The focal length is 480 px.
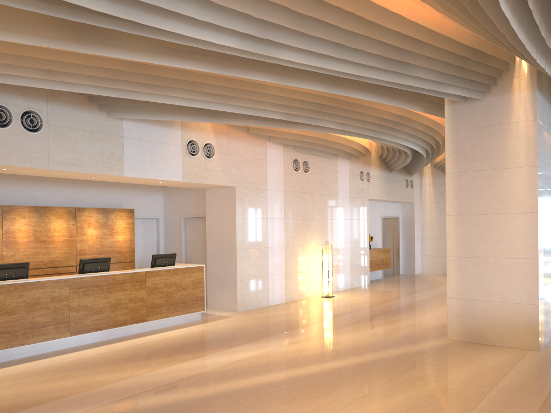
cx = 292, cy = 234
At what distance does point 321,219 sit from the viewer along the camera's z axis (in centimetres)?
1235

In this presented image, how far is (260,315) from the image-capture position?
31.1 feet

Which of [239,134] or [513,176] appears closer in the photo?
[513,176]

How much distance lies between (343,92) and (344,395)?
390cm

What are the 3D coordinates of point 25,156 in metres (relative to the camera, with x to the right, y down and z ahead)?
(-3.65, -1.06, 6.52)

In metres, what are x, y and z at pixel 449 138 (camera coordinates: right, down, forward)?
(2.35, -1.43, 7.12)

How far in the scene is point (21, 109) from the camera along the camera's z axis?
6.48 m

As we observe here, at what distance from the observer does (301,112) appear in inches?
310

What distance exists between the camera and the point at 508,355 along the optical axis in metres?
6.28

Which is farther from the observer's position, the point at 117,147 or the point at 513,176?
the point at 117,147

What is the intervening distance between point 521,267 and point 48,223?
813 centimetres

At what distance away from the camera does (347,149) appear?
12.7m

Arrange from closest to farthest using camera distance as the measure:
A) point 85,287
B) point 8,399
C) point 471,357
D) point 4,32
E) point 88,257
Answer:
1. point 4,32
2. point 8,399
3. point 471,357
4. point 85,287
5. point 88,257

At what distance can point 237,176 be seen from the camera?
9864 mm

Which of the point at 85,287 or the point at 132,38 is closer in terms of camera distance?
the point at 132,38

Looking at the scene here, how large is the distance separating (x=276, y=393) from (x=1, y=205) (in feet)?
20.8

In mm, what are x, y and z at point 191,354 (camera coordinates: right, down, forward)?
(-1375, 1656, 6546)

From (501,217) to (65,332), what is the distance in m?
6.46

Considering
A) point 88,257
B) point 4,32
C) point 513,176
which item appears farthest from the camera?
point 88,257

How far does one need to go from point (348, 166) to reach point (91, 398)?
10.0m

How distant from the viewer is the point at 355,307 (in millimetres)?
10274

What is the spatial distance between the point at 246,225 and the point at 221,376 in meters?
4.89

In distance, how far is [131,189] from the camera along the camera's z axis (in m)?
10.8
